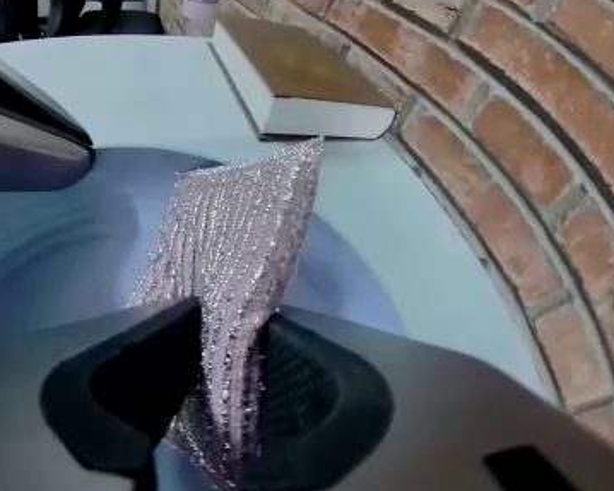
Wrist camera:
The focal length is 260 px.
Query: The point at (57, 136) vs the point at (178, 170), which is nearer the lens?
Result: The point at (57, 136).
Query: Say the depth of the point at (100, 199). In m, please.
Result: About 0.106 m.
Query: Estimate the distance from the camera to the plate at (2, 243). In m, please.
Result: About 0.071 m.
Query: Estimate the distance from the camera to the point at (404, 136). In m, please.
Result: About 0.286 m.
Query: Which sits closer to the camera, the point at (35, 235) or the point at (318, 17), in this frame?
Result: The point at (35, 235).
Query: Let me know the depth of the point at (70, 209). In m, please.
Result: About 0.096 m.
